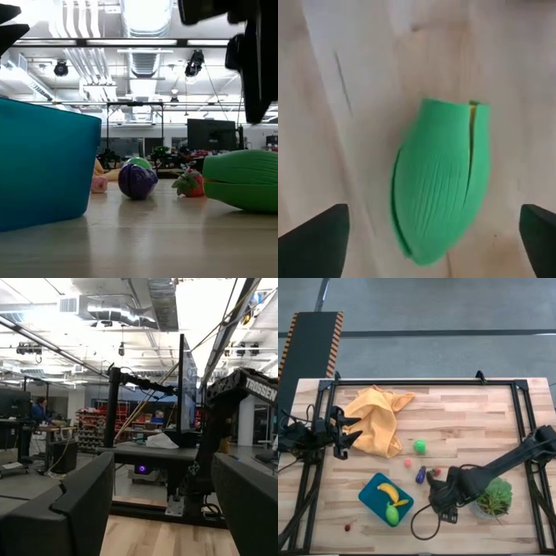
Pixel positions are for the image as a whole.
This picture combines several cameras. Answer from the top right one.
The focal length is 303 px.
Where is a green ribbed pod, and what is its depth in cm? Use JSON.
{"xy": [440, 192], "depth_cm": 13.9}
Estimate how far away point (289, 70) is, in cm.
17.4
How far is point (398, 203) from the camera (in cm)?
15.0
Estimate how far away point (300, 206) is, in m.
0.188
